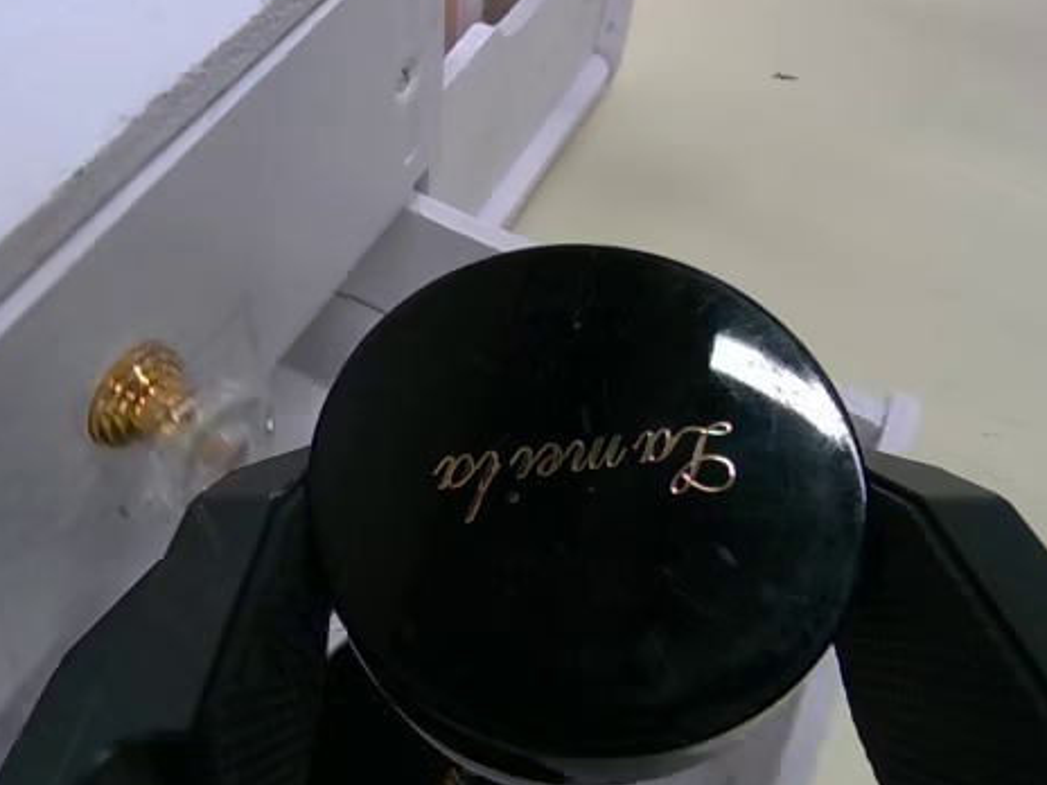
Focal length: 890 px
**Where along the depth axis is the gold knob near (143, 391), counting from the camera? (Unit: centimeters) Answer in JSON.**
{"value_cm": 10.5}

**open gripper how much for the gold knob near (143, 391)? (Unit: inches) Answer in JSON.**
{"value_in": 0.6}

